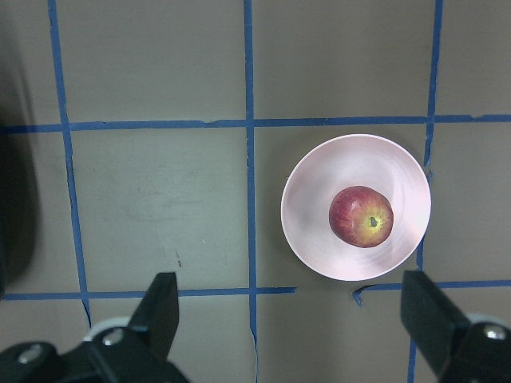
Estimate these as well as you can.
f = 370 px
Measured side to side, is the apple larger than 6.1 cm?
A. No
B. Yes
B.
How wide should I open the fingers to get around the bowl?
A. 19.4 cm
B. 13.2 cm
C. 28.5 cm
A.
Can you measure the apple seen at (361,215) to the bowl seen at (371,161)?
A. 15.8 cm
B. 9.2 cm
B.
